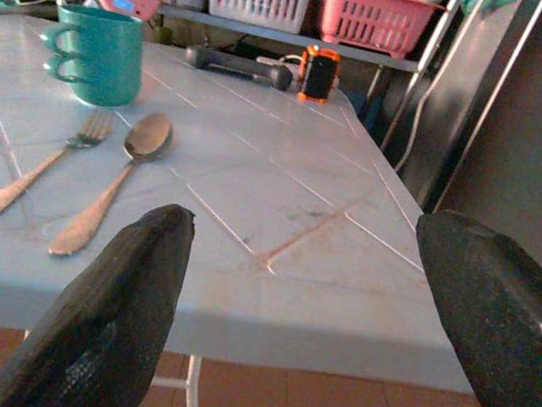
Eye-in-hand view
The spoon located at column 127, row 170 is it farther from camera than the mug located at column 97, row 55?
No.
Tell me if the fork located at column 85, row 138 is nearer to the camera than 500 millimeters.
Yes.
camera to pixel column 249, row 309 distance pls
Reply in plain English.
Estimated at 190 millimeters.
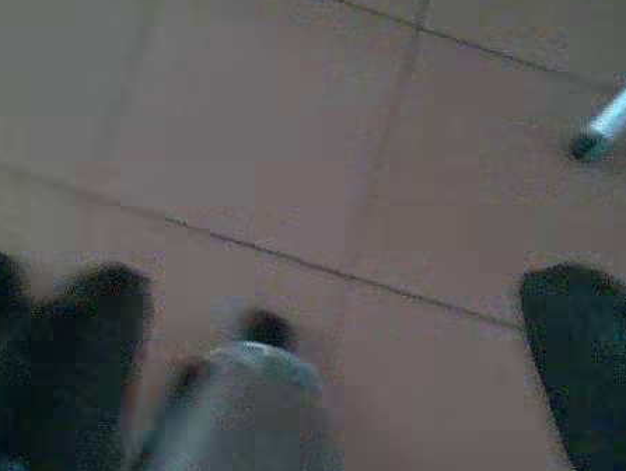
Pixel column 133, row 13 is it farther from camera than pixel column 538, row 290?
Yes.
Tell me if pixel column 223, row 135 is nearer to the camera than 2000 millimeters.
Yes.
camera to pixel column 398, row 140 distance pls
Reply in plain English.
Estimated at 676 millimeters.
